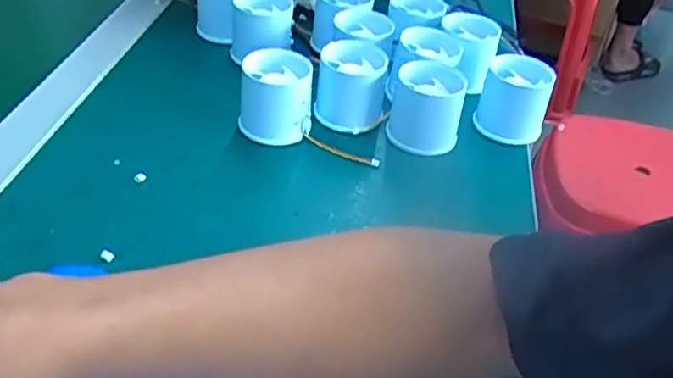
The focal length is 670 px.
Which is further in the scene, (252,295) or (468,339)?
(468,339)

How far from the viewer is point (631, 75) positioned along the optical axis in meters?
1.973

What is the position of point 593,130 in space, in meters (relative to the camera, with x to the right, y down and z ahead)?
(0.390, -0.089, 1.011)

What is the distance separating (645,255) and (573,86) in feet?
6.174

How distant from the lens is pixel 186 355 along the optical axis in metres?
0.265

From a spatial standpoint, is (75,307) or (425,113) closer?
(75,307)

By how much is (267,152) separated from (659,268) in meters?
0.303

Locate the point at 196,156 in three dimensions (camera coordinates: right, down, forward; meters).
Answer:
(-0.101, -0.023, 0.481)

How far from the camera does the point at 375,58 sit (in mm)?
520

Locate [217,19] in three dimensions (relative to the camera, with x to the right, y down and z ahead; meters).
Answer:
(-0.107, -0.151, 0.597)

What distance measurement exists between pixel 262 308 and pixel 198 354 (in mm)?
31

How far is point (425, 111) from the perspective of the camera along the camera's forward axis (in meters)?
0.481

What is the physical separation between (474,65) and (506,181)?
0.101m

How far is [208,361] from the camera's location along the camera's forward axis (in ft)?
0.890

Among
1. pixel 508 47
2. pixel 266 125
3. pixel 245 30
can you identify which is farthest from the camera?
pixel 508 47

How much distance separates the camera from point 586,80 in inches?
79.60

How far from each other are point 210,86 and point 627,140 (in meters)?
0.681

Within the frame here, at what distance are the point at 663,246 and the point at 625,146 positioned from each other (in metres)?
0.784

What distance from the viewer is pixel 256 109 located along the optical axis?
19.31 inches

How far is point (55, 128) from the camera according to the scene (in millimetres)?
490

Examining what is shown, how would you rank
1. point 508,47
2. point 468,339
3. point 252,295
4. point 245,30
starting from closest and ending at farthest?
point 252,295 → point 468,339 → point 245,30 → point 508,47

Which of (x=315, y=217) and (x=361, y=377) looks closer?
(x=361, y=377)

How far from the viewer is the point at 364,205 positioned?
0.460 meters
